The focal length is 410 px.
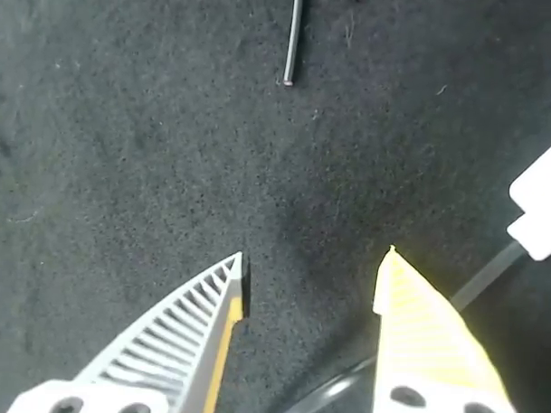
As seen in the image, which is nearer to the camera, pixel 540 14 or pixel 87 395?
pixel 87 395

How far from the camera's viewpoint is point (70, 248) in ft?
0.532

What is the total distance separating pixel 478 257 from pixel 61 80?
0.522 ft

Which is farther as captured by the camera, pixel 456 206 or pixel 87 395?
pixel 456 206

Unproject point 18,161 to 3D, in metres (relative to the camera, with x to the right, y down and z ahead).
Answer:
(-0.104, -0.018, 0.164)

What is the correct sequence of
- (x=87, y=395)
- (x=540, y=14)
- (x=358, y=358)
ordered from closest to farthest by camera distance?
(x=87, y=395) → (x=540, y=14) → (x=358, y=358)

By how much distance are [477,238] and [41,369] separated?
6.93 inches

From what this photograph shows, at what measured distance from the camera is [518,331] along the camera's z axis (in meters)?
0.124

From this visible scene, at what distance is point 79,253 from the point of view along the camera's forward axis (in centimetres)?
16.2

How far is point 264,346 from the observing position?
0.479 ft

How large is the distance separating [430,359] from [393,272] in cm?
3.0

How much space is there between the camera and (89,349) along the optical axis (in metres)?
0.165

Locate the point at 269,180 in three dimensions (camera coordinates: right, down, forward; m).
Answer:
(-0.002, -0.009, 0.140)

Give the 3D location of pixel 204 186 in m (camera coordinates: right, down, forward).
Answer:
(-0.025, -0.007, 0.146)

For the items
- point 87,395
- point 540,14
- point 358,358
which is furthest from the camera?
point 358,358

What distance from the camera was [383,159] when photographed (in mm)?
130

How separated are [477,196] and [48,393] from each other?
0.390 feet

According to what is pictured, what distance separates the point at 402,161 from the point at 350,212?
0.074 feet

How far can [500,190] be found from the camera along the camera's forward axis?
123mm

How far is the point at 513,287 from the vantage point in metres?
0.124

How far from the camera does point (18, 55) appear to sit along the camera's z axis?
0.159m

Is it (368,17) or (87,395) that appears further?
(368,17)

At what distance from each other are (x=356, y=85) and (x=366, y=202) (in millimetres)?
37
